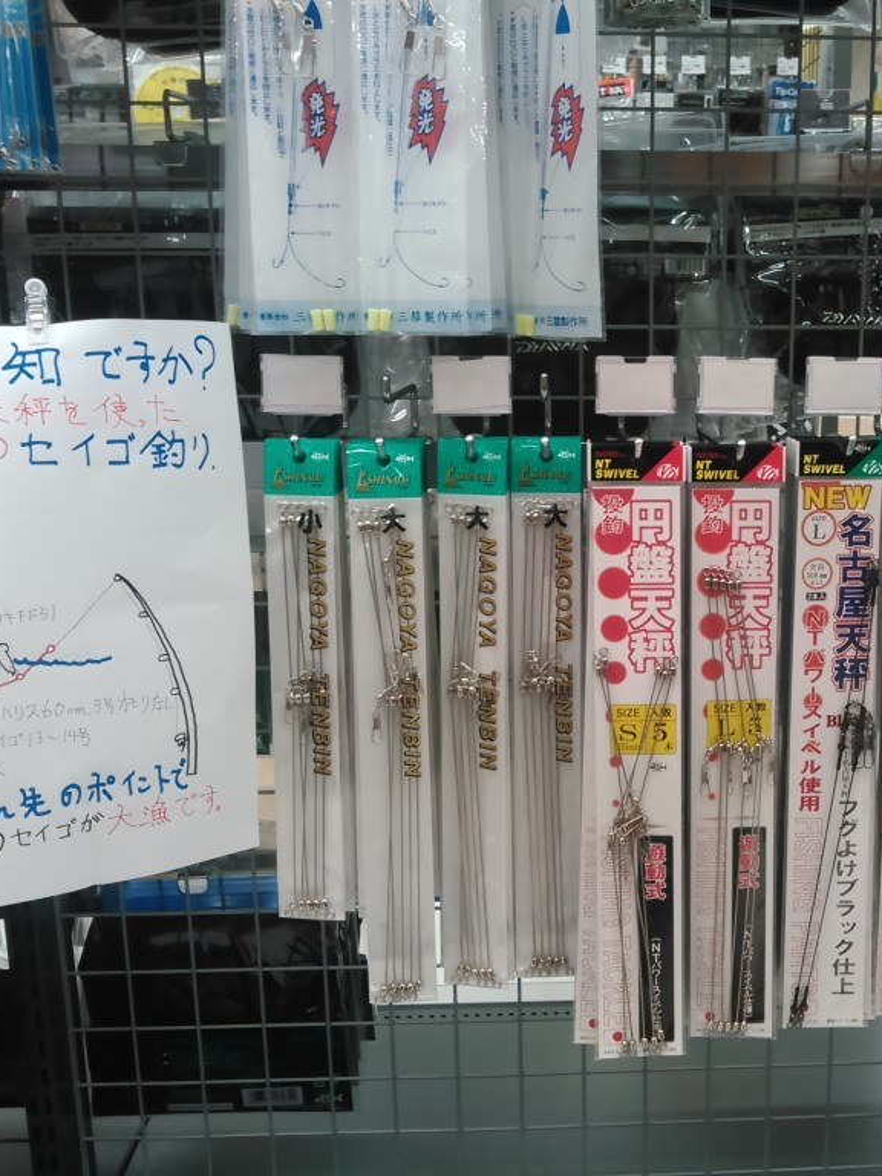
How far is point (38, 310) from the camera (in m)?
0.887
